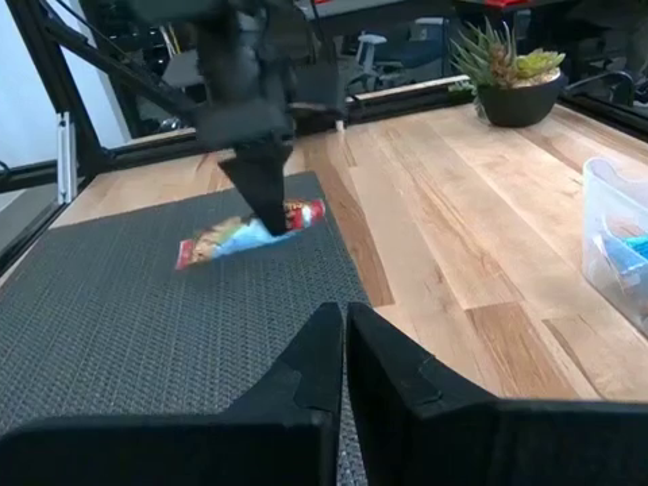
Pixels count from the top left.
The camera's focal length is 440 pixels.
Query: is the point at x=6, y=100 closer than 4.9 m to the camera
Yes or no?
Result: Yes.
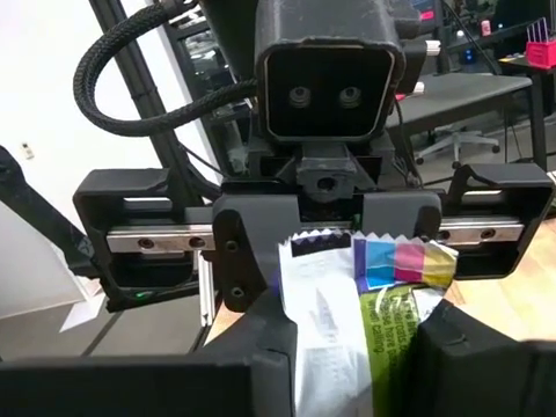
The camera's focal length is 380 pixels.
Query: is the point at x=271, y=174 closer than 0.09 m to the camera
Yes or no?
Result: No.
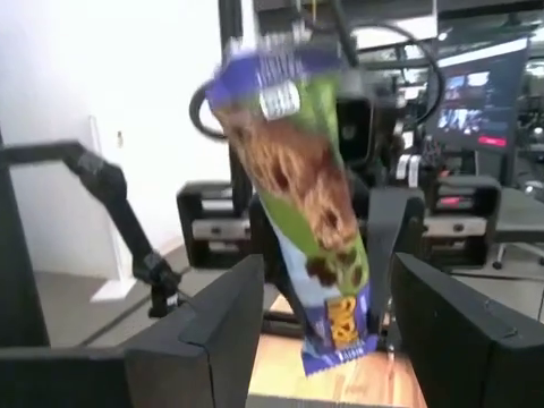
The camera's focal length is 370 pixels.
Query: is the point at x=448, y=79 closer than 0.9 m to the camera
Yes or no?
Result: No.
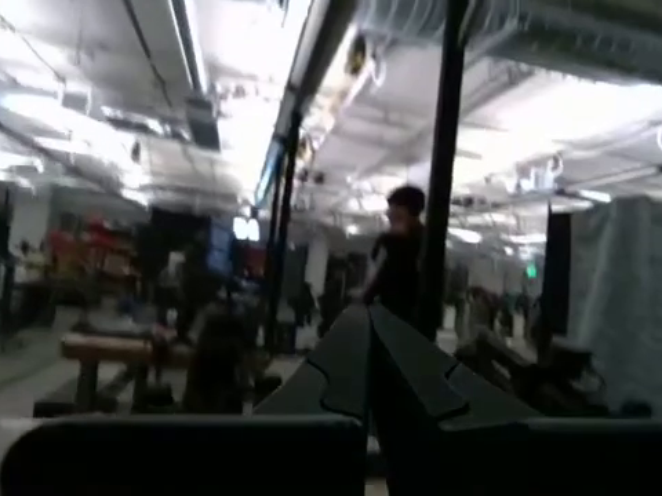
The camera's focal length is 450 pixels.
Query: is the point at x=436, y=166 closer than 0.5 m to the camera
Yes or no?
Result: No.
